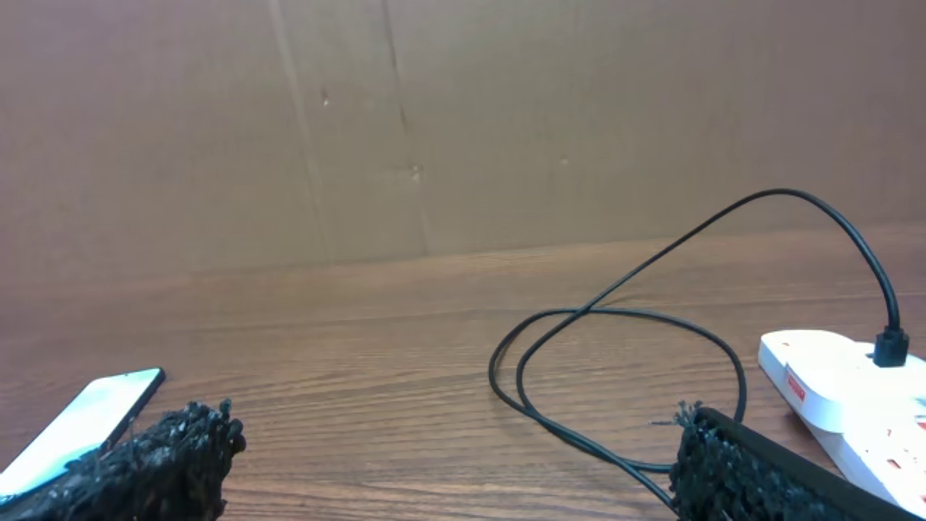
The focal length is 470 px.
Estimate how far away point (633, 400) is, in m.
0.349
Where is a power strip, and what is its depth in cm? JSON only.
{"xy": [857, 400], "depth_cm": 25.7}
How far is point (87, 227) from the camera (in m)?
0.710
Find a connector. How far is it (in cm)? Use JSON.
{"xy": [891, 345], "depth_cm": 26.1}
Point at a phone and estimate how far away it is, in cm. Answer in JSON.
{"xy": [88, 426], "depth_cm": 39.8}
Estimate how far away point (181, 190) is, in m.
0.663
